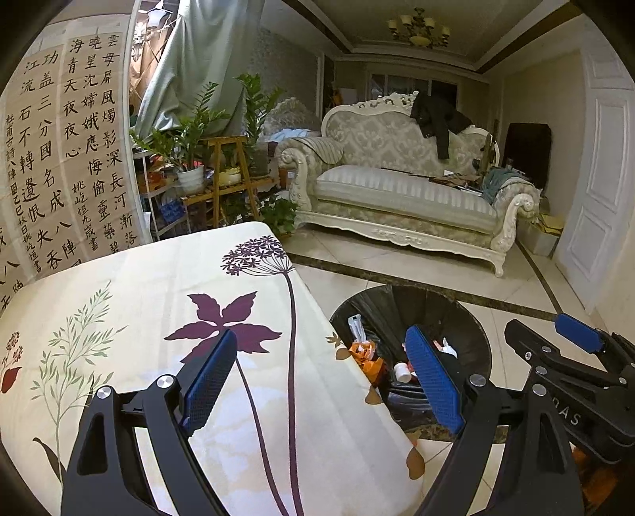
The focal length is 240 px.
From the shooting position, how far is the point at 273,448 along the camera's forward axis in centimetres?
15.2

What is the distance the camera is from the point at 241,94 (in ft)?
4.466

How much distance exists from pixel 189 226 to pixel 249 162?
61.0cm

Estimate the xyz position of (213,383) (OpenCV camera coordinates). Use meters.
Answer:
(-0.042, 0.046, 0.081)

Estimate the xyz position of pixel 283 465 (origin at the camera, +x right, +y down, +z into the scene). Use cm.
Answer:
(-2.9, 15.3, 14.0)

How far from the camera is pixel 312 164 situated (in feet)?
5.076

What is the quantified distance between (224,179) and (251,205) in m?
0.238

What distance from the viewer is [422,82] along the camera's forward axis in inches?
148.64

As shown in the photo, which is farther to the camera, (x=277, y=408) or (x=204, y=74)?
(x=204, y=74)

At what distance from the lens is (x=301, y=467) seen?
140 mm

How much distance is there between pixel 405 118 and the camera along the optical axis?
5.689ft

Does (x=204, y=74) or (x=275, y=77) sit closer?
(x=204, y=74)

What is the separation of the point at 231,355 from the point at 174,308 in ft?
0.760

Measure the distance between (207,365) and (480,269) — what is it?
6.102 ft

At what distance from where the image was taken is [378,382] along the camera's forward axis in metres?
0.336

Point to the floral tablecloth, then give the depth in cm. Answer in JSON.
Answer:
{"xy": [159, 284], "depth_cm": 31.5}

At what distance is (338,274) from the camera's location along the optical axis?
4.658 feet
